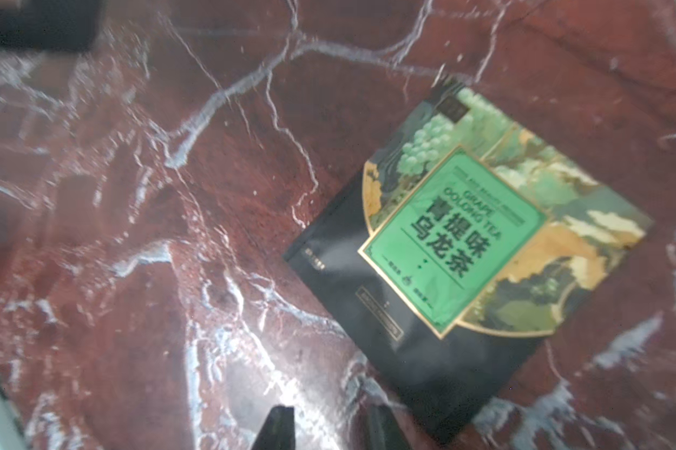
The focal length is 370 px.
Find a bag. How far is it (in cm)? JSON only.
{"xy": [471, 237], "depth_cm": 12.2}
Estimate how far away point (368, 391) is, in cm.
12.1
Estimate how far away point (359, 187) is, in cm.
14.0
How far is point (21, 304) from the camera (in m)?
0.176
